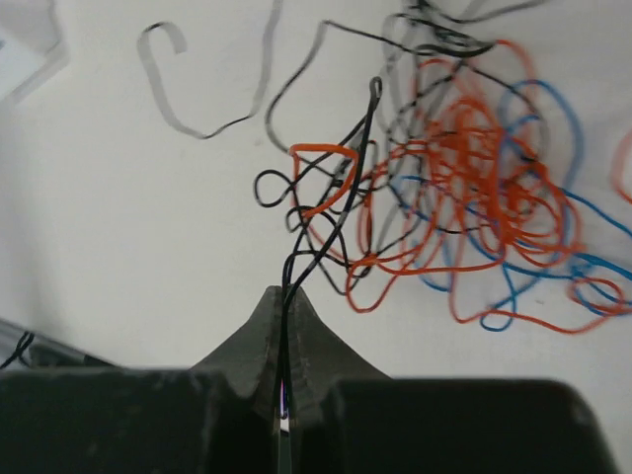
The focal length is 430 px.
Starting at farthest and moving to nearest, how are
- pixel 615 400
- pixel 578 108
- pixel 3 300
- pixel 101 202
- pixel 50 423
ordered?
pixel 3 300 → pixel 101 202 → pixel 615 400 → pixel 578 108 → pixel 50 423

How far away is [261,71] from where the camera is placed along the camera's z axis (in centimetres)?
28.3

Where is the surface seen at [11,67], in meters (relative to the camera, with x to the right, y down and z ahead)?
(-0.277, -0.154, 0.368)

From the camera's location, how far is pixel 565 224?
0.22m

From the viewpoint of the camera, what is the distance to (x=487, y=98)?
221 millimetres

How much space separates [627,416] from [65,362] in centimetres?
57.2

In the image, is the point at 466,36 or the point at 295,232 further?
the point at 295,232

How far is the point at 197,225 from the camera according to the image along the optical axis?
0.35 m

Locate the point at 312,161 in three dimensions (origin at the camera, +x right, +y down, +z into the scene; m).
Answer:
(-0.003, -0.049, 0.280)

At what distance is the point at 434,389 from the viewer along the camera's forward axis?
0.106 ft

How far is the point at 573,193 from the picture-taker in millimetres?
212

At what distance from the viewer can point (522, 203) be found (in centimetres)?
22.4

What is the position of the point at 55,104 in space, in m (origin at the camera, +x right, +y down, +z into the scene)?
(-0.261, -0.133, 0.410)

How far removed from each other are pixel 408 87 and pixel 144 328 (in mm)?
340

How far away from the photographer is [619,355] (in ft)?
0.72

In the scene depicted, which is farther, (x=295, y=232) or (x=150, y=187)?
(x=150, y=187)

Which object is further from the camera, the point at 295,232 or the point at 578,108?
the point at 295,232

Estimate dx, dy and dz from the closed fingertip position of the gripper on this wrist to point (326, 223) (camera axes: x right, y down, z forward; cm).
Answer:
(1.7, -2.8, 13.6)

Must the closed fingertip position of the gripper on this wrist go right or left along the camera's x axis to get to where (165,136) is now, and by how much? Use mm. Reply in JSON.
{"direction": "left", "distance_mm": 113}

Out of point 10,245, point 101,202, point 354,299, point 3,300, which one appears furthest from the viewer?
point 3,300

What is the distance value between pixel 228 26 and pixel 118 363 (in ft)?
1.24

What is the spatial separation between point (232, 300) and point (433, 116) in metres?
0.21

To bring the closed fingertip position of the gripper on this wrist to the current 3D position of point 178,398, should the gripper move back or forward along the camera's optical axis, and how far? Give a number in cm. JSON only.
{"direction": "back", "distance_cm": 11.8}

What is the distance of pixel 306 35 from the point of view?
26.0 centimetres

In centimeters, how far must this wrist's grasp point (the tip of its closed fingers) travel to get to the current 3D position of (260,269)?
17.9

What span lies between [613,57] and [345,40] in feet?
0.43

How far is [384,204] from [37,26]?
0.35 m
